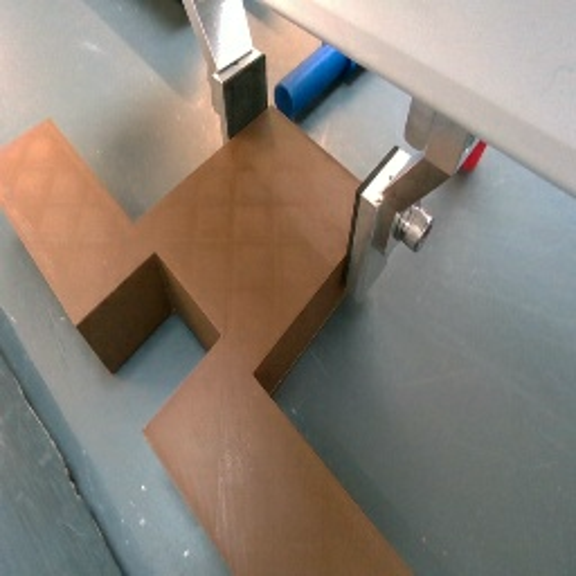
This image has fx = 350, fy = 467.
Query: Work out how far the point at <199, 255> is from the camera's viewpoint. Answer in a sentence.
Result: The point at <199, 255> appears at a camera distance of 4.9 in.
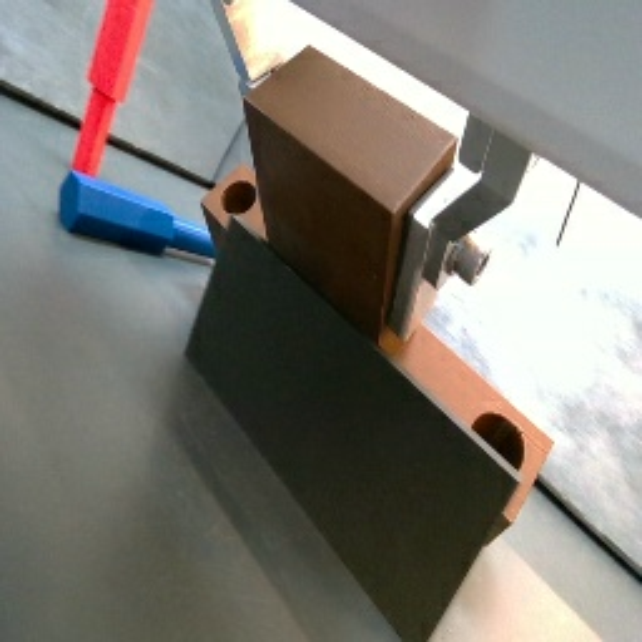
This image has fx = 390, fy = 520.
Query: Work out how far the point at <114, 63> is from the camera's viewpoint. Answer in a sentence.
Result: The point at <114, 63> appears at a camera distance of 9.7 in.
